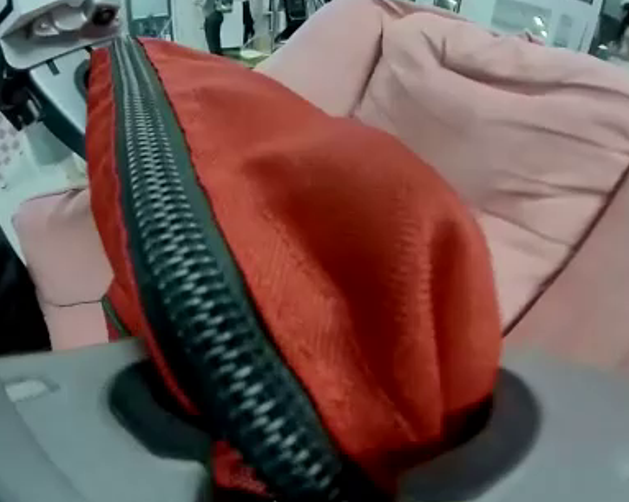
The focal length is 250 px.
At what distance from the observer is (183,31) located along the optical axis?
2.453 meters

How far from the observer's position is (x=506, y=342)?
0.214 meters

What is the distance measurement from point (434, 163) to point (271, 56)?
0.316 m

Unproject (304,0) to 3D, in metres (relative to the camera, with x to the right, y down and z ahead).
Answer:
(-0.047, -1.170, 0.809)

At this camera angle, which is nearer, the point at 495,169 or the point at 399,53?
the point at 495,169

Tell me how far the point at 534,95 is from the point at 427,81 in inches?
5.05

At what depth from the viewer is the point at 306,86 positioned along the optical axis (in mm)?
330

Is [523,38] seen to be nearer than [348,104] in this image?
Yes

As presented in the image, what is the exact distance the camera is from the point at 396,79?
278mm

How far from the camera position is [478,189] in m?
0.248

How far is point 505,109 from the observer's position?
197 millimetres

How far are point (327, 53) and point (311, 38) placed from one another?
0.147 ft

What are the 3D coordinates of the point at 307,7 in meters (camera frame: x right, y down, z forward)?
(-0.031, -1.140, 0.828)

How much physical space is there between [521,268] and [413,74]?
0.269 m

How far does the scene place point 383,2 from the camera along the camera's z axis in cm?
28.7

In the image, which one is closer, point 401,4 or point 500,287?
point 500,287

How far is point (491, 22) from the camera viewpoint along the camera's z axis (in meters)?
1.259
